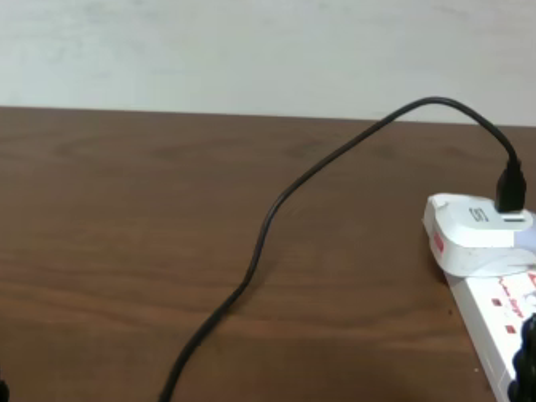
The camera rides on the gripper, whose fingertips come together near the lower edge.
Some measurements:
By how much, and which way, is the white adapter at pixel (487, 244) off to the side of the gripper? Round it.
Answer: Laterally, the white adapter lies away from the gripper tips by 0.15 metres right.
how much further forward from the fingertips to the white adapter
Round it.
Answer: The axial distance from the jaws to the white adapter is 0.21 metres.
